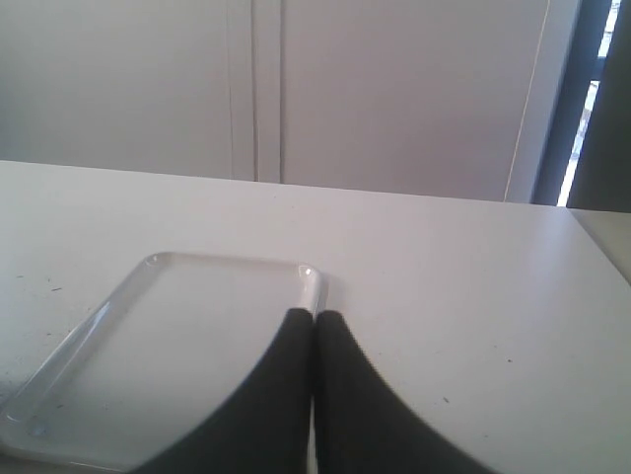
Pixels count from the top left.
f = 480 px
Compute the depth of the tray at [197, 326] in camera coordinates. (Unit: centimeters)
43.9 centimetres.

How far away does point [401, 171] sit from the point where this was shot, in centimeters?
97.4 centimetres.

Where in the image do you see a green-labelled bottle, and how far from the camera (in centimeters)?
Not visible.

What depth would a depth sensor at the camera report for point [407, 344], in centimeters?
42.7 centimetres.

